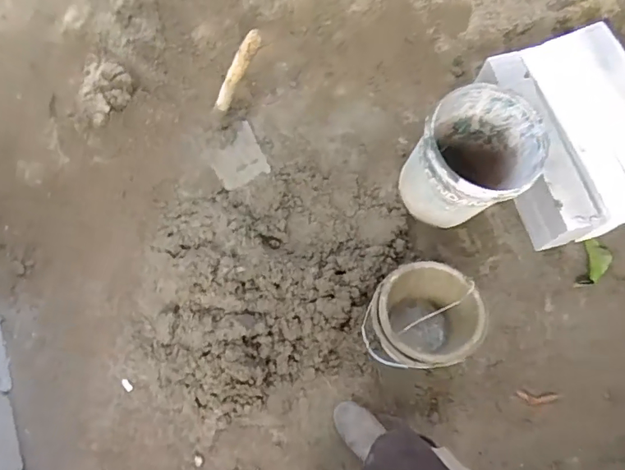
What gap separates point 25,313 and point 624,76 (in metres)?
1.74

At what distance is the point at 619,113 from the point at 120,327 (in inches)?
57.42

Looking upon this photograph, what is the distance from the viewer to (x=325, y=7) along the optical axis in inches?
65.53

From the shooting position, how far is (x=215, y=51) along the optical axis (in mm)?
1553

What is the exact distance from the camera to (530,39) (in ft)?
5.25

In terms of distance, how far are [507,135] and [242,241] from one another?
77.8cm

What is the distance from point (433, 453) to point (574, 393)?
89.5cm

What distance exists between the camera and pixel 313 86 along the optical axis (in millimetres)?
1623

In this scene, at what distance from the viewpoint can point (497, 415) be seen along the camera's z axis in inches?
51.85

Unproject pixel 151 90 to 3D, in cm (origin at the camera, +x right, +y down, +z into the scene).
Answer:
(-51.6, -46.1, 151.1)

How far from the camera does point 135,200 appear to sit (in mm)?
1363

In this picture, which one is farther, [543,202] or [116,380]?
[543,202]

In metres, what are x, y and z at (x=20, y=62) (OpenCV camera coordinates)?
(-0.855, -0.504, 1.366)

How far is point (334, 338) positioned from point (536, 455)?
59.6cm

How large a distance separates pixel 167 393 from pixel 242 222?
50.3 cm

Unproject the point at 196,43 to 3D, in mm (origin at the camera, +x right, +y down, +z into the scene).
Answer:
(-385, -634, 1568)

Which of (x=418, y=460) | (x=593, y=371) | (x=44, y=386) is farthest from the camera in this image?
(x=593, y=371)

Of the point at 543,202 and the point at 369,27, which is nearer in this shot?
the point at 543,202

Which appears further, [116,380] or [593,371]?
[593,371]

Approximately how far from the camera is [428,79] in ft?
5.29

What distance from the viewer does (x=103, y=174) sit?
1356 millimetres

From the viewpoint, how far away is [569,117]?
1.37m

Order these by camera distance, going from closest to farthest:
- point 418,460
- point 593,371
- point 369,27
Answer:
point 418,460, point 593,371, point 369,27
